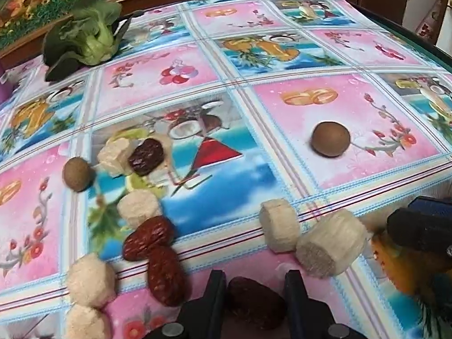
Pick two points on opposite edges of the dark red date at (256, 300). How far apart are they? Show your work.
Actual span ≈ 1.9 cm
Endpoints: (247, 324), (263, 284)
Span in the image = sqrt((263 - 247)^2 + (324 - 284)^2) = 43 px
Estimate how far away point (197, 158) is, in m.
0.18
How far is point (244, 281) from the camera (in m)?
0.12
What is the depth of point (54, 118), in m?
0.22
